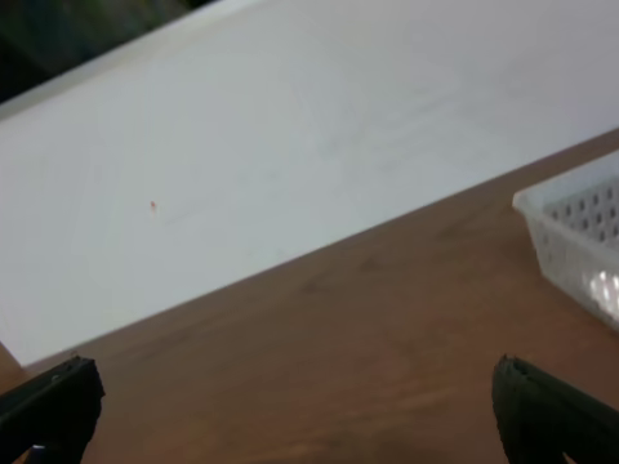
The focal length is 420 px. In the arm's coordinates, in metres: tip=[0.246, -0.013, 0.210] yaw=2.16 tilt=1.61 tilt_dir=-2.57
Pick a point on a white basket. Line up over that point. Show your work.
White basket: at (611, 213)
Going straight down, the gripper lands: below the picture
Offset right in the picture ~ 0.254 m
Offset up in the picture ~ 0.293 m
Picture right, in the arm's axes = (cos(yaw), sin(yaw)) = (cos(2.16), sin(2.16)) = (-0.556, 0.831)
Picture up, in the arm's axes = (-sin(yaw), cos(yaw)) = (-0.831, -0.556)
Move = offset right * picture right + offset up * picture up = 0.254 * (-0.556, 0.831) + 0.293 * (-0.831, -0.556) = (-0.385, 0.048) m
Target = tip + move = (0.246, -0.013) + (-0.385, 0.048) = (-0.139, 0.035) m
Length of the move = sqrt((-0.385)**2 + 0.048**2) = 0.388 m
Lined up before moving (within 0.02 m)? 0.388 >= 0.02, so no
